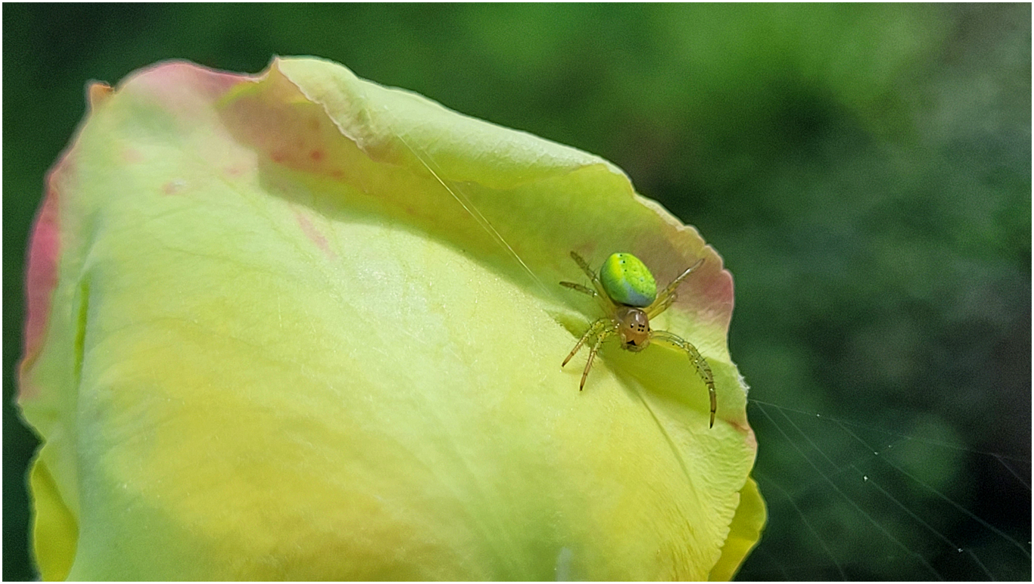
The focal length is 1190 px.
The green spider: how wide? -> 0.010 m
i need the depth for the green spider -> 0.070 m
